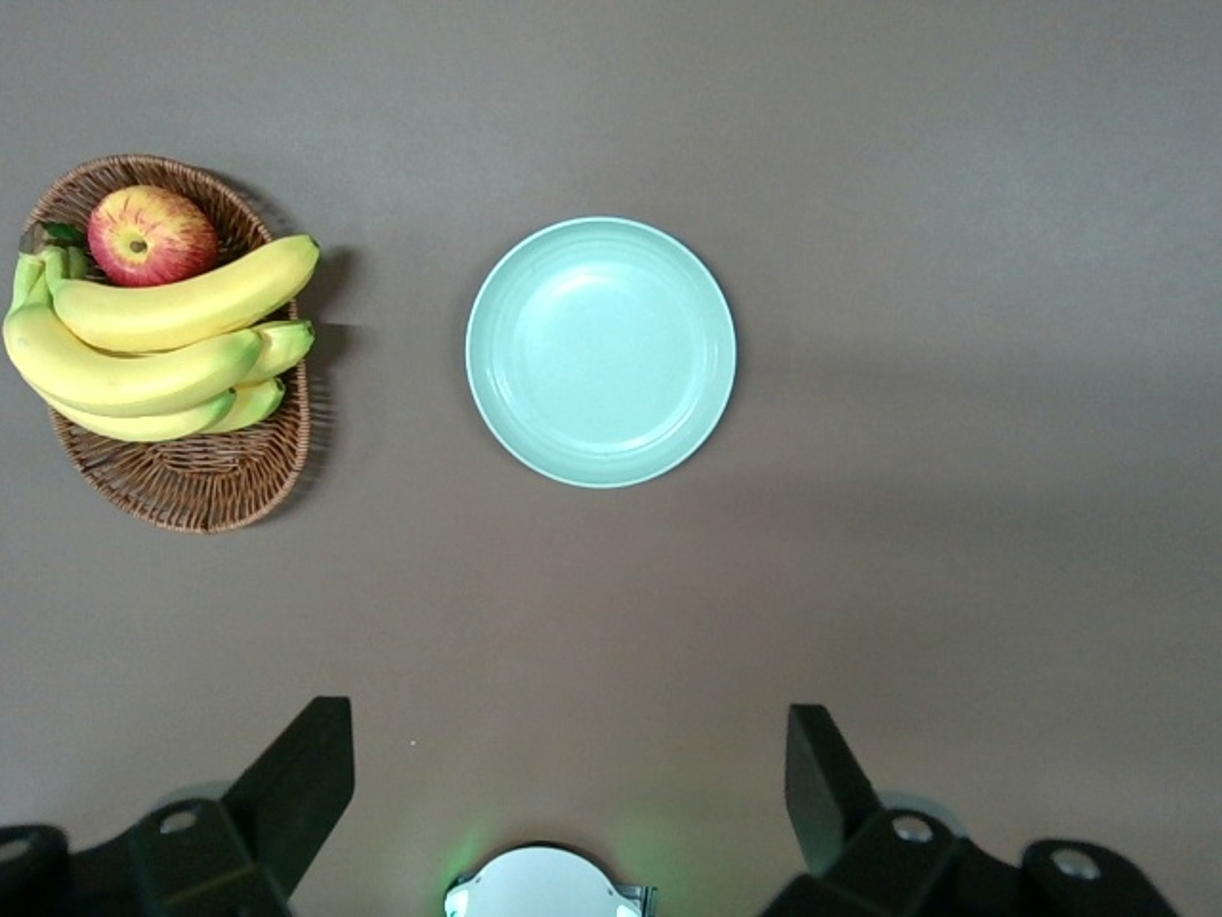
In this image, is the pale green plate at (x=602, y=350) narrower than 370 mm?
yes
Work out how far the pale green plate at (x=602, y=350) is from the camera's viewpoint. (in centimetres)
Roughly 56.2 cm.
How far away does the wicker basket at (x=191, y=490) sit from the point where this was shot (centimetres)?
It's roughly 59.5 cm from the lens.
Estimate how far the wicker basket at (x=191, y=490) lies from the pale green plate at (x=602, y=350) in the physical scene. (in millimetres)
I get 352 mm.
